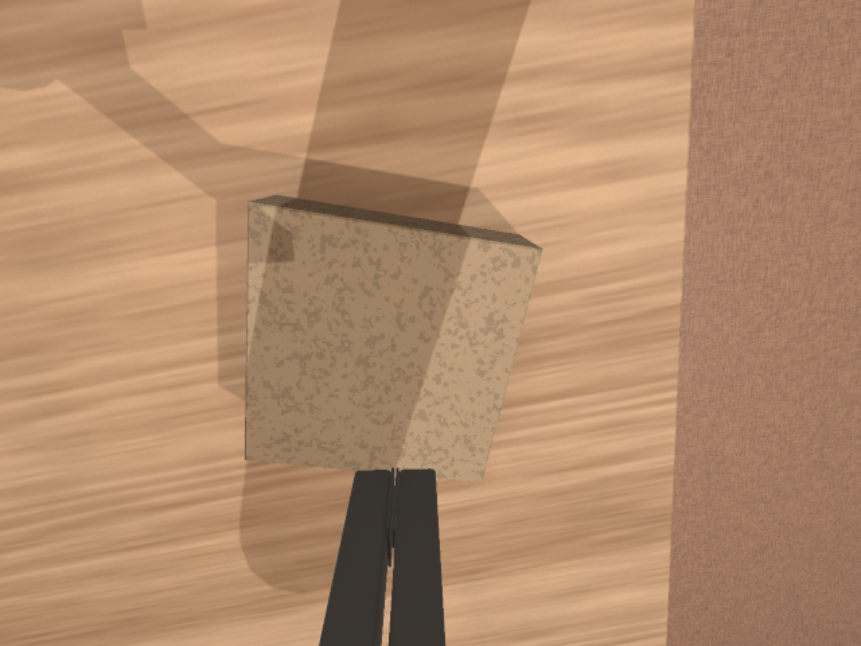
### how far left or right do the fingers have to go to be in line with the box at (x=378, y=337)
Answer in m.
Around 0.011 m left.

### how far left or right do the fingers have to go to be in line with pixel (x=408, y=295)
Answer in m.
Around 0.002 m right.

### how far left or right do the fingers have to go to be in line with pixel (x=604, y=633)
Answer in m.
Around 0.140 m right.

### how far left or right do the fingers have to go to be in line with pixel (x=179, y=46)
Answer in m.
Around 0.087 m left.

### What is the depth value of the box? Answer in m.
0.172 m or so.

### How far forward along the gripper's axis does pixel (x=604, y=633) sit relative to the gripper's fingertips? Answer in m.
0.123 m from the fingertips.

